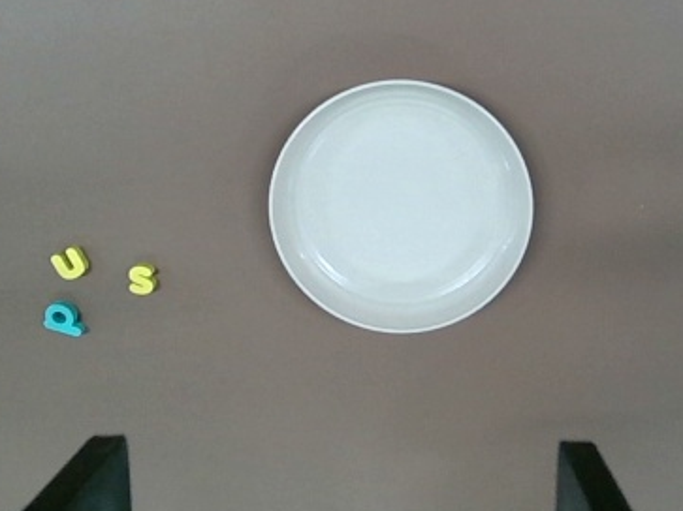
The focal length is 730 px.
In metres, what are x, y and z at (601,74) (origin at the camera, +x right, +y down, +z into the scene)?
(0.191, -0.133, 0.513)

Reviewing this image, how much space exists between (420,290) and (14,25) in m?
0.369

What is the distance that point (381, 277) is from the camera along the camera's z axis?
584mm

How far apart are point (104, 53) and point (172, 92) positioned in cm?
5.8

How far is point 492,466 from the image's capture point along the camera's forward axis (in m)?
0.637

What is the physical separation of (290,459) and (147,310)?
179mm

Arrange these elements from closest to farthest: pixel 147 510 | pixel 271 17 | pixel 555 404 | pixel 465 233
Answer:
pixel 271 17, pixel 465 233, pixel 555 404, pixel 147 510

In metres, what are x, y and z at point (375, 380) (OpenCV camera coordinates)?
(0.029, 0.104, 0.620)

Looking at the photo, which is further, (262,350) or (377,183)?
(262,350)

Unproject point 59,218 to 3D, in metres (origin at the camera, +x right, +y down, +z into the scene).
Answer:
(-0.225, -0.031, 0.600)

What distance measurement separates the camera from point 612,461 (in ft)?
2.044

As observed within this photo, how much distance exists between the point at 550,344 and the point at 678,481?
174 mm

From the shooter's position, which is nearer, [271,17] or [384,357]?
[271,17]

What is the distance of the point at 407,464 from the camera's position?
64.6 cm

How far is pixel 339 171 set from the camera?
55.7 cm

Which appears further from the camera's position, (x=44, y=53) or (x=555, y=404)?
(x=555, y=404)

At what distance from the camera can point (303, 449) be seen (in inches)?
25.64

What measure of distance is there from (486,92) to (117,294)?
0.340m

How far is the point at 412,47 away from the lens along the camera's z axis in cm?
52.2

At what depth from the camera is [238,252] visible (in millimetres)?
594

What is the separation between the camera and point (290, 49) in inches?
20.99

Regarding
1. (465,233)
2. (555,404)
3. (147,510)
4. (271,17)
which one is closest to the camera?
(271,17)

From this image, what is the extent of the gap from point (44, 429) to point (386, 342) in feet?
1.031
